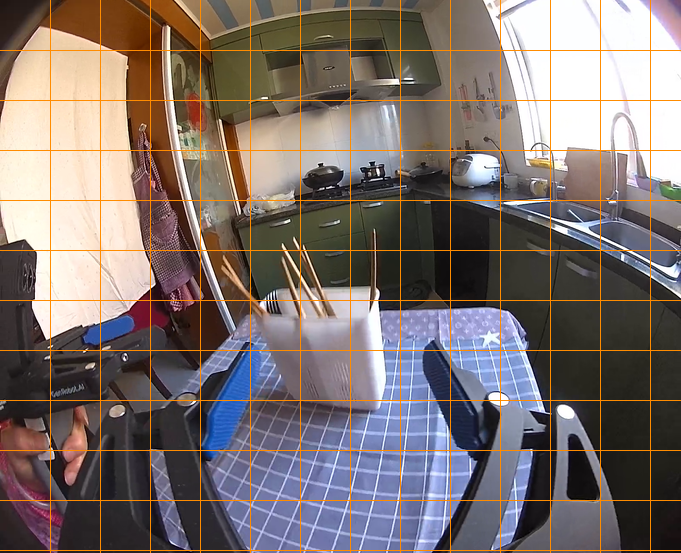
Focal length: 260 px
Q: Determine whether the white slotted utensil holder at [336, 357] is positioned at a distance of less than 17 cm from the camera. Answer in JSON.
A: {"estimate": false}
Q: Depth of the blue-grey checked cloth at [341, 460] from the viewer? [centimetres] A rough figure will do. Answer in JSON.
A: {"estimate_cm": 26}
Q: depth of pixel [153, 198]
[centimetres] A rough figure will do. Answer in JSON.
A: {"estimate_cm": 103}
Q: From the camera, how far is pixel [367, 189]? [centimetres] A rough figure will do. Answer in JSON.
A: {"estimate_cm": 183}
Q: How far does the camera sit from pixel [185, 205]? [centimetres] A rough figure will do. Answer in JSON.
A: {"estimate_cm": 109}
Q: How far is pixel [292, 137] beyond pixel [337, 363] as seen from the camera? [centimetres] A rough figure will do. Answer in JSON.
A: {"estimate_cm": 170}
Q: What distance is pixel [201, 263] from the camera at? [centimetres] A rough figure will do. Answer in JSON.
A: {"estimate_cm": 124}
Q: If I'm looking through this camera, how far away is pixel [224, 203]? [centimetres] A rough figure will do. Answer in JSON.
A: {"estimate_cm": 163}
